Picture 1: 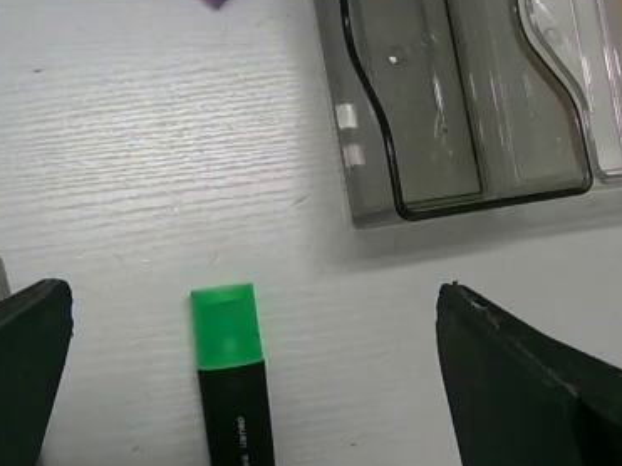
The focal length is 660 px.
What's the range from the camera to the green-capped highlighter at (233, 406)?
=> about 261 mm
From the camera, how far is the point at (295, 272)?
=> about 288 mm
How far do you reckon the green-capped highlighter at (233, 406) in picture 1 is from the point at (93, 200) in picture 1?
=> about 102 mm
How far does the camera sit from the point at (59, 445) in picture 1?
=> about 257 mm
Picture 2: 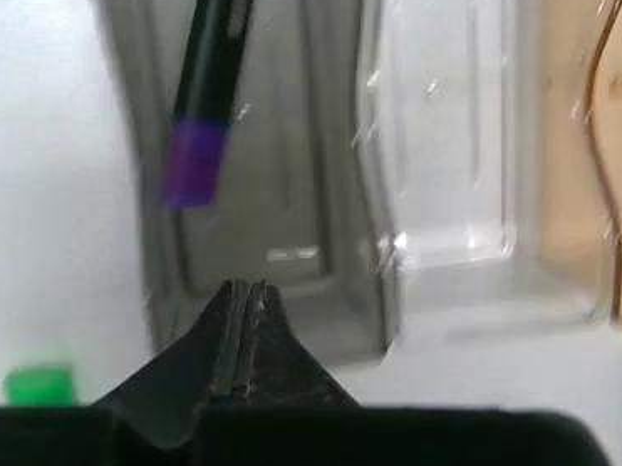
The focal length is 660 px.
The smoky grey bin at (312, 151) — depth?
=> about 274 mm
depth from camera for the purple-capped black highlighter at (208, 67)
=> about 239 mm
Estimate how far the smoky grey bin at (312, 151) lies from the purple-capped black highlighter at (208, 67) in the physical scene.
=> about 58 mm
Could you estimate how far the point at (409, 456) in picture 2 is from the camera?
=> about 33 mm
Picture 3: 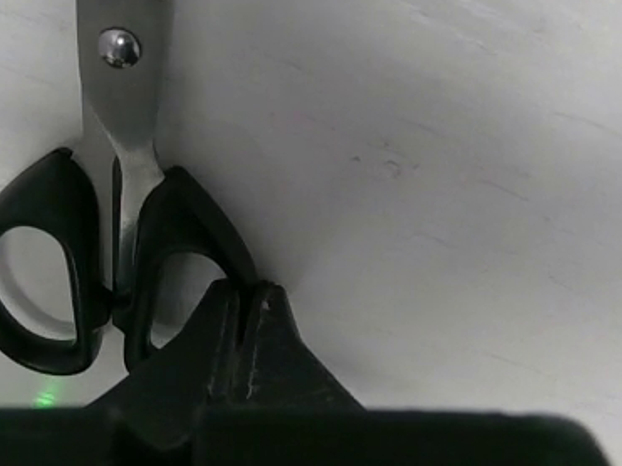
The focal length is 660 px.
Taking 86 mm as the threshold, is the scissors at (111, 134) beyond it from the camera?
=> yes
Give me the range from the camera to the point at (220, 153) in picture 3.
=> about 126 mm
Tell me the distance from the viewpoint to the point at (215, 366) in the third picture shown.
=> about 94 mm
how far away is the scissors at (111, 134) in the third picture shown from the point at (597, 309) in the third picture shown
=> about 109 mm
